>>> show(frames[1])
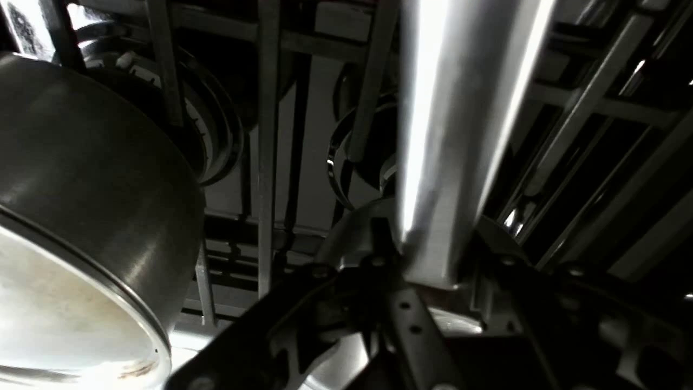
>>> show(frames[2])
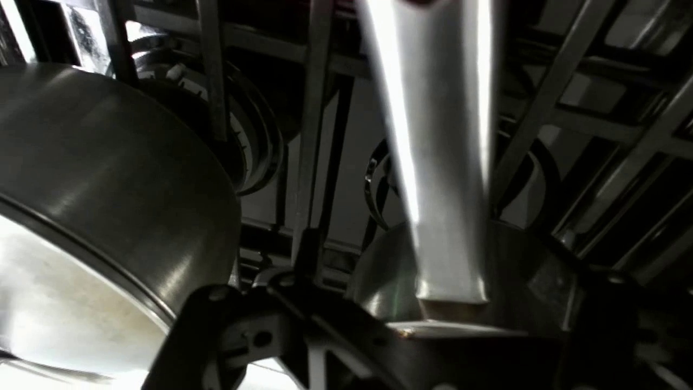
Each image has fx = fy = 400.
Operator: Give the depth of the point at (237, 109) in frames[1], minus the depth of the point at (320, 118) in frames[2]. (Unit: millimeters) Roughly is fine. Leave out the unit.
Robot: 84
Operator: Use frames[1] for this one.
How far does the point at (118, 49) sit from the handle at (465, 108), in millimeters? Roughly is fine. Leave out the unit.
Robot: 242
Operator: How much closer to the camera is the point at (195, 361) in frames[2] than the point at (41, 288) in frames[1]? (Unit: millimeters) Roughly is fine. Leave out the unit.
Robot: 62
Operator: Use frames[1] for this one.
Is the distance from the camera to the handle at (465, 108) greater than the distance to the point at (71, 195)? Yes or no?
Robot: no
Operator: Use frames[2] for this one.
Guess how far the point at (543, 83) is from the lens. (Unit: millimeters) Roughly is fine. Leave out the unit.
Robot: 168
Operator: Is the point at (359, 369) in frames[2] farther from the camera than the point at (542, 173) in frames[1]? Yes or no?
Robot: no
